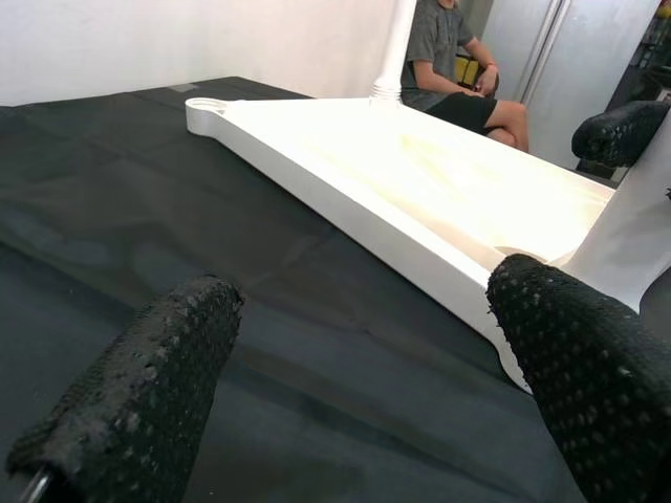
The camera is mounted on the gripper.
Compute the depth of point [499, 486] in camera coordinates.
0.200m
Compute the depth of point [275, 305] in camera coordinates.
0.283m
Compute the depth of point [195, 336] in camera coordinates.
0.077m
Compute the depth of point [439, 259] in camera coordinates.
0.320m
Compute the depth of point [386, 205] in camera coordinates.
0.379m
Compute the depth of point [640, 240] in camera coordinates.
0.213m
Give the depth of point [199, 376] relative to the camera.
0.077m
how far away is point [439, 259] from point [275, 305]
0.127m
